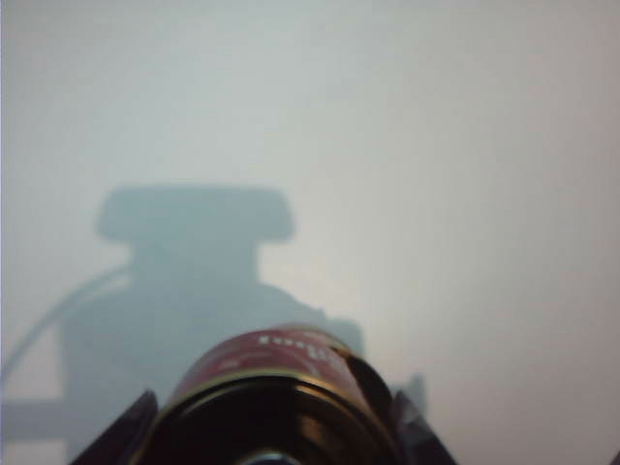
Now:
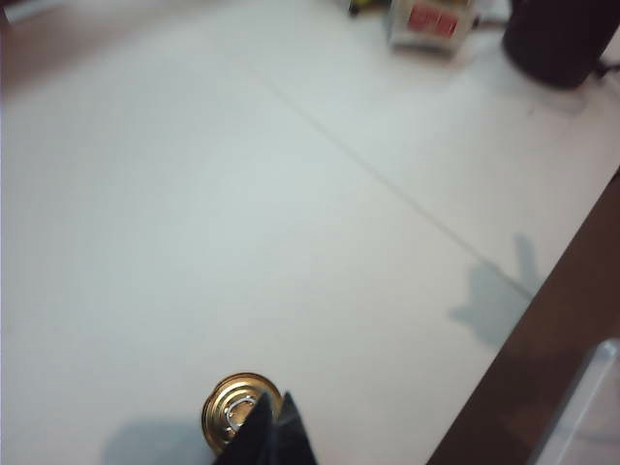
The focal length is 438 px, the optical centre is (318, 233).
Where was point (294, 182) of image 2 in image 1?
out of view
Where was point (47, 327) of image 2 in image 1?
out of view
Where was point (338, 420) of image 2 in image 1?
[470, 370]
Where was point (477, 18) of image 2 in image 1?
out of view
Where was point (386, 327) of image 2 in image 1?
[567, 195]
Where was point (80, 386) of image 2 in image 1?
out of view
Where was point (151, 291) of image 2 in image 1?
[94, 112]
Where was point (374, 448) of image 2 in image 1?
[533, 417]
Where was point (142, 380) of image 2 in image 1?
[95, 294]
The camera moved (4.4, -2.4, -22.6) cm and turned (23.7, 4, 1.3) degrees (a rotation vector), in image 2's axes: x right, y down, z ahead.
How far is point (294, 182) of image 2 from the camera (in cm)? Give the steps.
In image 1: out of view, so can't triangulate
Estimated depth ≈ 52.0 cm
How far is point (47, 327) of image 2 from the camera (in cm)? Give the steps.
In image 1: out of view, so can't triangulate
Estimated depth ≈ 39.4 cm
